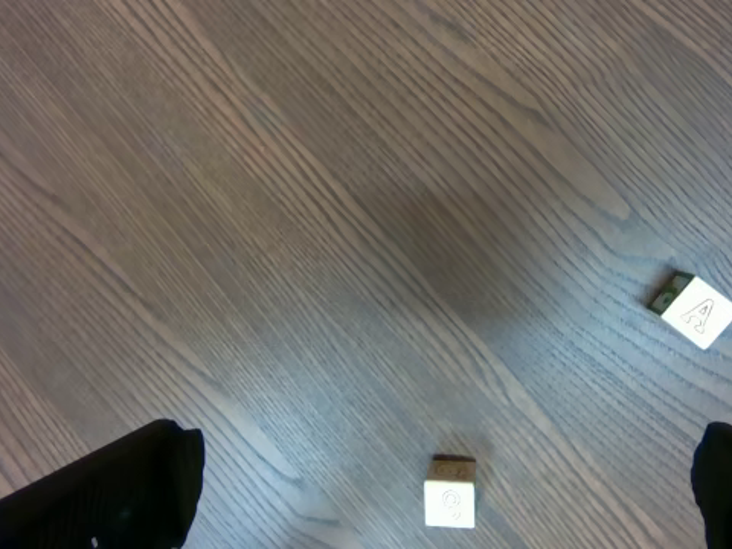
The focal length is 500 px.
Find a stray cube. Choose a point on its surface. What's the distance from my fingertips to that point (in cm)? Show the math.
Where the fingertips would meet: pixel (424, 450), depth ≈ 9.5 cm
Stray cube: pixel (449, 485), depth ≈ 30.1 cm
Forward = object depth - fingertip depth = 30.1 - 9.5 = 20.6 cm
Right of the fingertips ≈ 1.3 cm
Down from the fingertips ≈ 9.4 cm
Straight-line distance = √(forward² + right² + down²) = √(20.6² + 1.3² + 9.4²) = 22.7 cm
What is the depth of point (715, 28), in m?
0.281
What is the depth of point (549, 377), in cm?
31.4
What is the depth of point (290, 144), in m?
0.326
